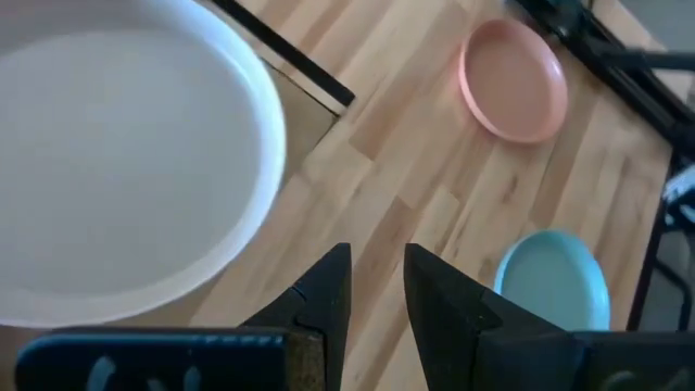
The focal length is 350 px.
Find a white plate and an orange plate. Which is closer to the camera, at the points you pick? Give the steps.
White plate: at (143, 125), depth ≈ 20.6 cm
Orange plate: at (510, 70), depth ≈ 52.6 cm
Depths: 20.6 < 52.6
Closer to the camera: white plate
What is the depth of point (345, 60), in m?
0.432
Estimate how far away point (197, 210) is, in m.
0.209
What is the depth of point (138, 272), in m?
0.192
